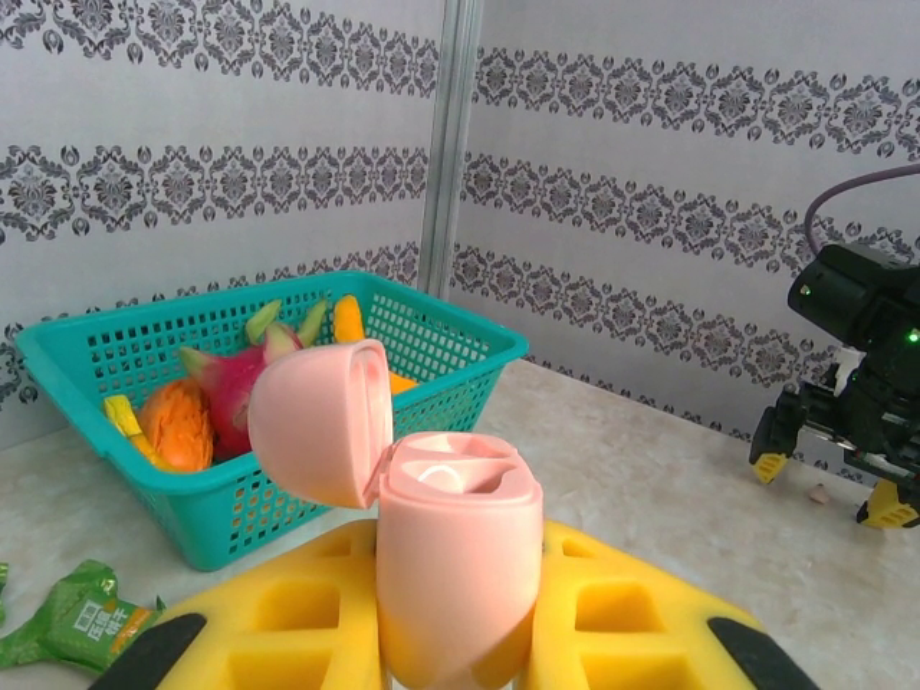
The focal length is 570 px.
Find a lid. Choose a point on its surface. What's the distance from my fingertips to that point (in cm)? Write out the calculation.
Where the fingertips would meet: at (455, 556), depth ≈ 9.4 cm
Lid: at (321, 403), depth ≈ 7.1 cm
Ahead = object depth − fingertip depth = 7.1 − 9.4 = -2.3 cm
Right of the fingertips ≈ -1.7 cm
Down from the fingertips ≈ -2.8 cm
Straight-line distance = √(ahead² + right² + down²) = √((-2.3)² + (-1.7)² + (-2.8)²) = 4.0 cm
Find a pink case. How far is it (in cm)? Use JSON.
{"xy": [462, 525], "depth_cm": 6.0}
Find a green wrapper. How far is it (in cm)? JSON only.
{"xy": [84, 626], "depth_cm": 30.5}
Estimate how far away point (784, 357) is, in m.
0.646
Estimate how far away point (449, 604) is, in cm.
6.2
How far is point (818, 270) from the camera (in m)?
0.460
